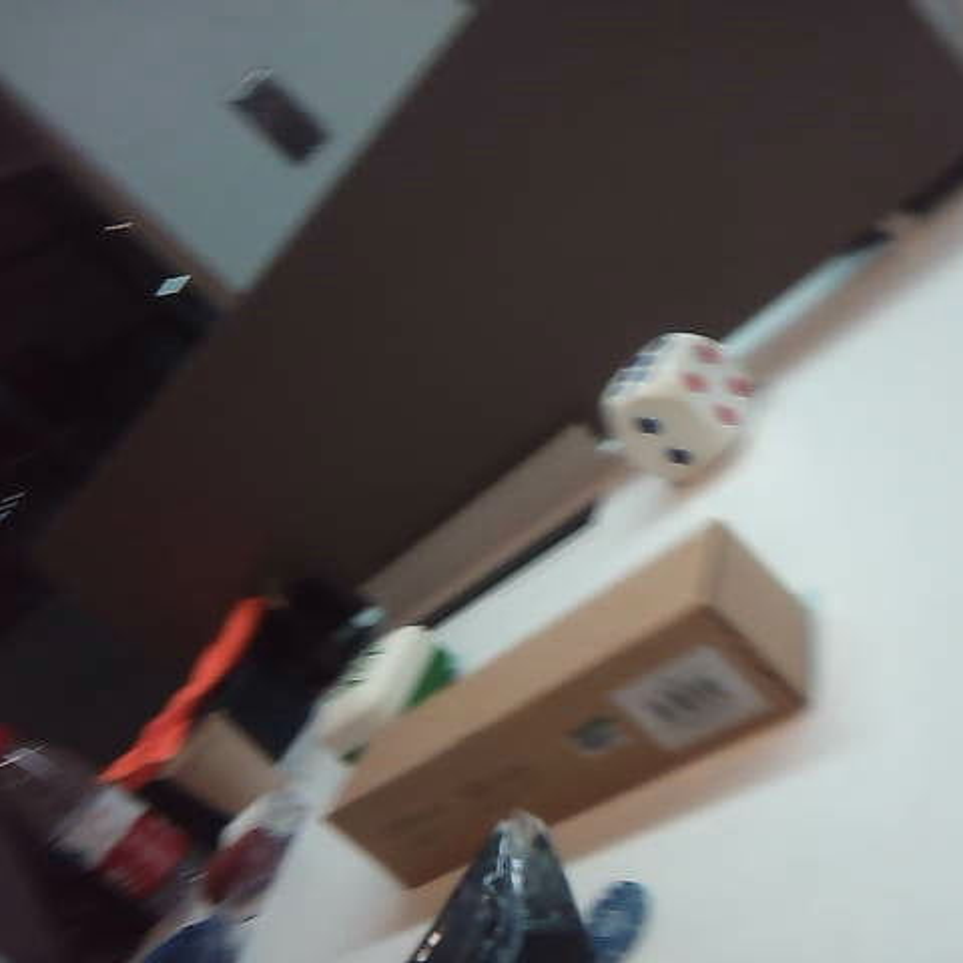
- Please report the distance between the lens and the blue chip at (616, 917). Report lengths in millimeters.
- Maybe 377 mm.
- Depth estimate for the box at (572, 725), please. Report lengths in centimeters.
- Somewhere near 42.8 cm.
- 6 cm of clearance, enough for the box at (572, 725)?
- No.
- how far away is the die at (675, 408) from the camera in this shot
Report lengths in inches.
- The die at (675, 408) sits about 24.9 in away.
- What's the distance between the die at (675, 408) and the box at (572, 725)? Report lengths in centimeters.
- About 27.0 cm.
